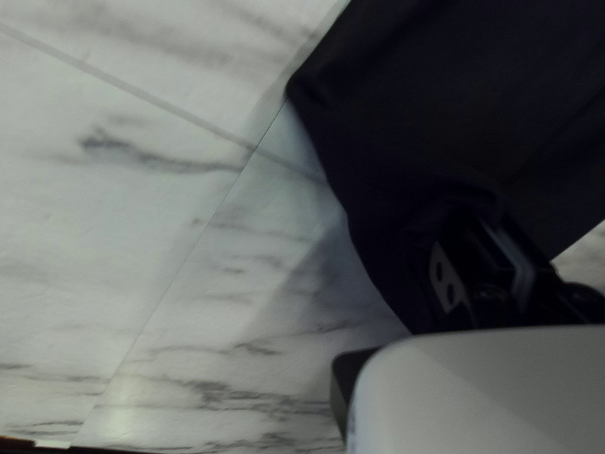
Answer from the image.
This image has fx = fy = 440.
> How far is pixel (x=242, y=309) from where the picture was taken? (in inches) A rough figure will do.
11 inches
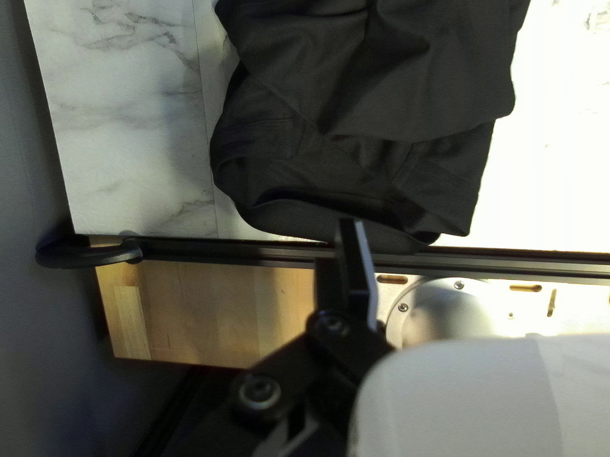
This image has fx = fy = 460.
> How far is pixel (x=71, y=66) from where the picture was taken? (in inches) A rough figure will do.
16 inches
